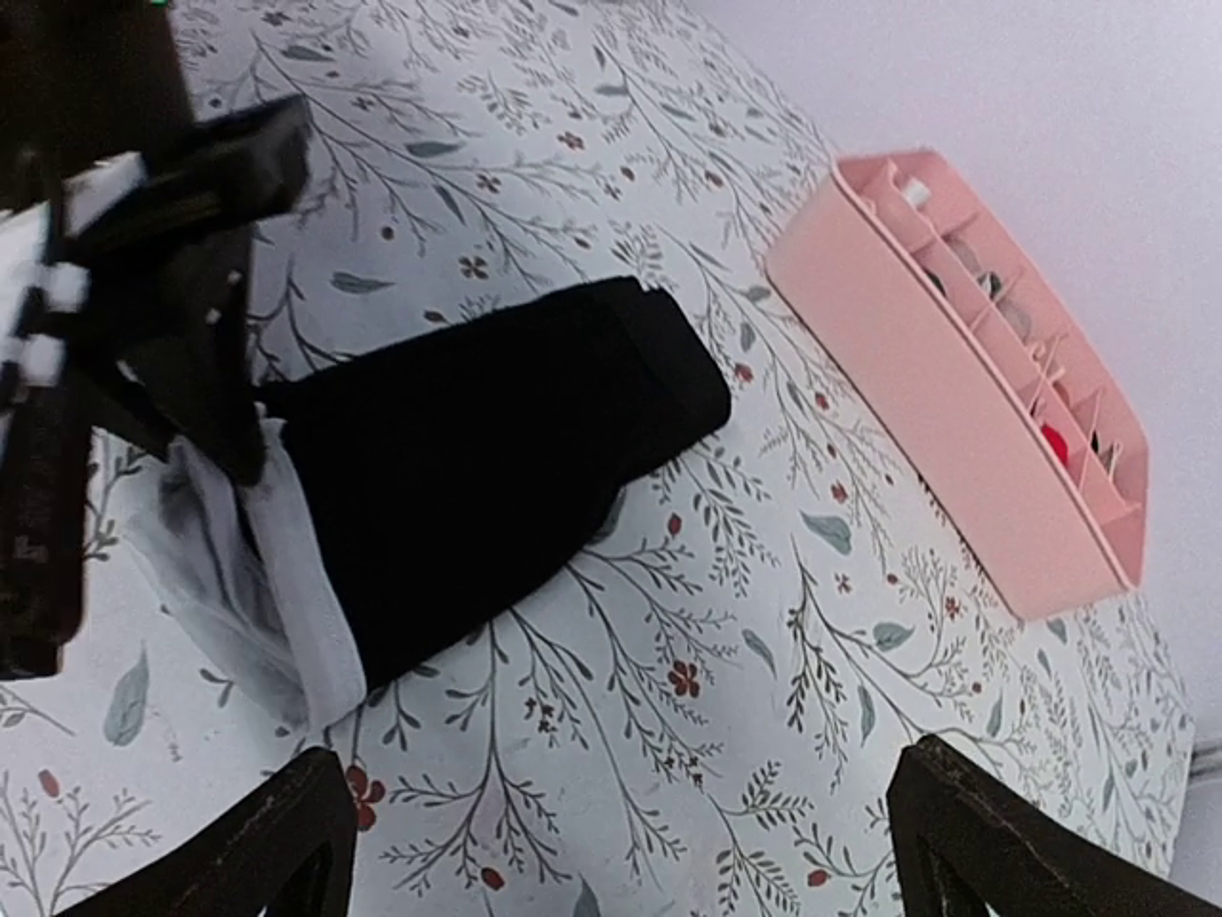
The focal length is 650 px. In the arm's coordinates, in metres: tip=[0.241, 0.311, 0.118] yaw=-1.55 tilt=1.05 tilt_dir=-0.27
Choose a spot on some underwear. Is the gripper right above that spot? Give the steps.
Underwear: at (478, 451)
Going straight down, the gripper lands at: (466, 794)
Offset right in the image ≈ -0.007 m
Offset up in the image ≈ 0.114 m
Image right, in the arm's axes = (cos(yaw), sin(yaw)) = (cos(-1.55), sin(-1.55)) = (0.021, -1.000)
Image up, in the arm's axes = (-sin(yaw), cos(yaw)) = (1.000, 0.021)
Move = offset right · image right + offset up · image up = -0.007 · (0.021, -1.000) + 0.114 · (1.000, 0.021) = (0.114, 0.009) m
New position = tip + move = (0.241, 0.311) + (0.114, 0.009) = (0.355, 0.320) m
Length of the move = √(0.114² + 0.009²) = 0.114 m
Lined up (within 0.02 m)? 0.114 ≥ 0.02, so no
